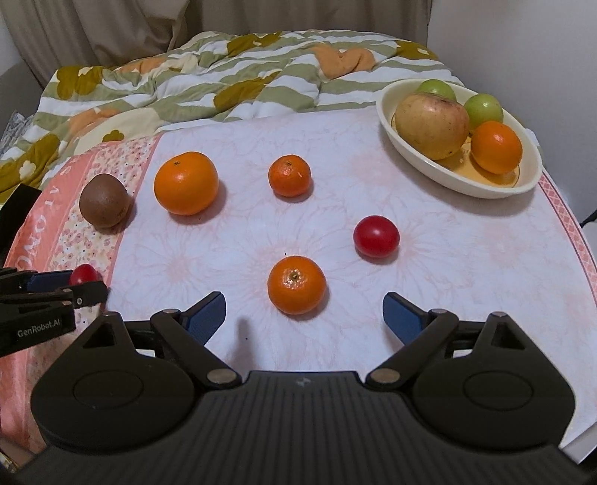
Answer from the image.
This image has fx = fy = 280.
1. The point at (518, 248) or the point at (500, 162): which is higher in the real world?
the point at (500, 162)
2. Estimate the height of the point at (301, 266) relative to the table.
1.1 in
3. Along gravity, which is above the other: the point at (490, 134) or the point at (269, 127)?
the point at (490, 134)
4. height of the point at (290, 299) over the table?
0.9 in
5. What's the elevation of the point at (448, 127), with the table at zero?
2.2 in
